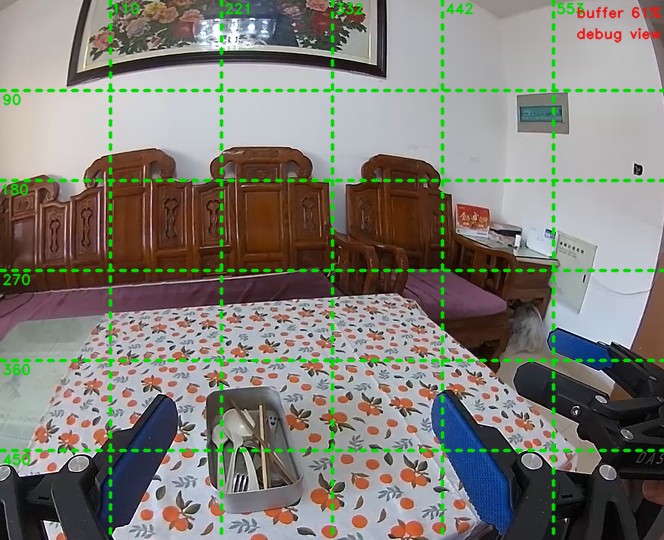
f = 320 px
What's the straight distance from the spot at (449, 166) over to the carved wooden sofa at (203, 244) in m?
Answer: about 1.57 metres
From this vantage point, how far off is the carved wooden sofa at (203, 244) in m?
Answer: about 1.48 metres
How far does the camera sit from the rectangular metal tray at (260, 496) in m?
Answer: about 0.31 metres
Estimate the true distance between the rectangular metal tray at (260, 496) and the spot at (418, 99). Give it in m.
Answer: about 2.05 metres
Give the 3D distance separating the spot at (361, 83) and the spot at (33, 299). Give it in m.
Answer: about 2.13 metres
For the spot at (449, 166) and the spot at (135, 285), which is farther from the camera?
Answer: the spot at (449, 166)
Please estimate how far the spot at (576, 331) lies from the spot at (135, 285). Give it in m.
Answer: about 2.49 metres
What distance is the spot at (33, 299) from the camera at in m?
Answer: about 1.06 metres
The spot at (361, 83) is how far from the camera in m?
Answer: about 1.61 metres
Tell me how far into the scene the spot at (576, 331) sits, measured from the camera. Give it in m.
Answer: about 1.50 metres
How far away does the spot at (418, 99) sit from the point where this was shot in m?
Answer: about 1.73 metres
